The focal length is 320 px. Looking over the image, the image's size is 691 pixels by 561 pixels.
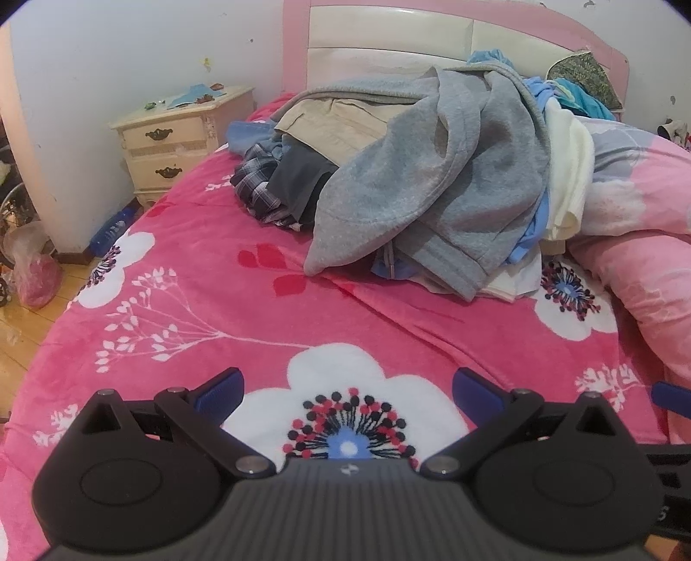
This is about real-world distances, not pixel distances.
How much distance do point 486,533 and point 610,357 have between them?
0.47m

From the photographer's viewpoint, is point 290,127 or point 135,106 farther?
point 135,106

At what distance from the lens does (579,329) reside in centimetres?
38.3

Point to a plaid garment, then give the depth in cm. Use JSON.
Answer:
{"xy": [255, 190], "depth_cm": 50.1}

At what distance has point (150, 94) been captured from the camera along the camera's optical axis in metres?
1.14

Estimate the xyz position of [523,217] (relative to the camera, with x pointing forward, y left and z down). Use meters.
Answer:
(0.393, -0.243, -0.107)

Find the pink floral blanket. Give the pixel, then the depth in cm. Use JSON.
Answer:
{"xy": [207, 302], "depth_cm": 39.8}

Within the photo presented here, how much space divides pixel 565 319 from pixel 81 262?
174.3cm

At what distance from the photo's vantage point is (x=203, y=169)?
0.66 meters

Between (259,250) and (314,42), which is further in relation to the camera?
(314,42)

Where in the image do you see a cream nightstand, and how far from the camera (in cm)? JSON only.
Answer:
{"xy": [177, 143], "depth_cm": 103.1}

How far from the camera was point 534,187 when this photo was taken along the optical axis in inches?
14.43

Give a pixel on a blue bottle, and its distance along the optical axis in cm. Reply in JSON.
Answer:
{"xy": [112, 231], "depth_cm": 118.4}

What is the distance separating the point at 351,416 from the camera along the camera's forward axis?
1.011 feet

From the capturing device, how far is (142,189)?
123.2cm

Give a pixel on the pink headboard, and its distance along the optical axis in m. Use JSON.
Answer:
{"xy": [298, 48], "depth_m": 1.011}

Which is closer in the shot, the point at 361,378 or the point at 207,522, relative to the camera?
the point at 207,522

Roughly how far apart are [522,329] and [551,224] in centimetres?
15.8

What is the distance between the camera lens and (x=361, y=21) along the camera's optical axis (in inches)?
34.84

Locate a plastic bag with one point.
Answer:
[35,276]

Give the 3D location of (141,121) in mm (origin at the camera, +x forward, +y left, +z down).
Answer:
(964, 824, -694)

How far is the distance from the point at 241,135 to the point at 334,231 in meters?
0.48

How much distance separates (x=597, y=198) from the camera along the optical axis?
36.1 cm
